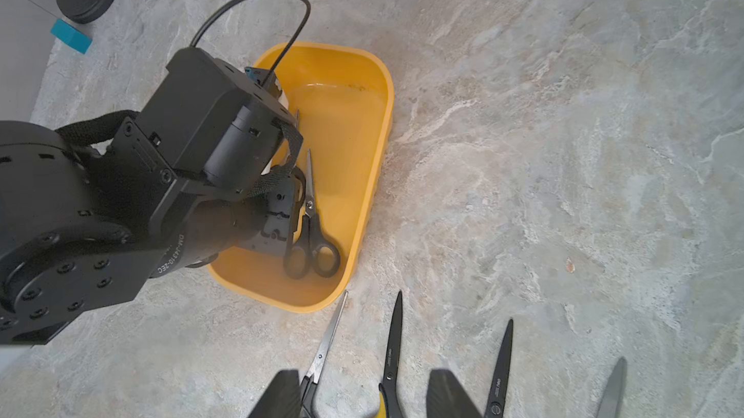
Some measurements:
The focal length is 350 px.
The sideways correction needed to align the end effector with the slim black-handled steel scissors near column 310, row 382 is 5.7cm to the left.
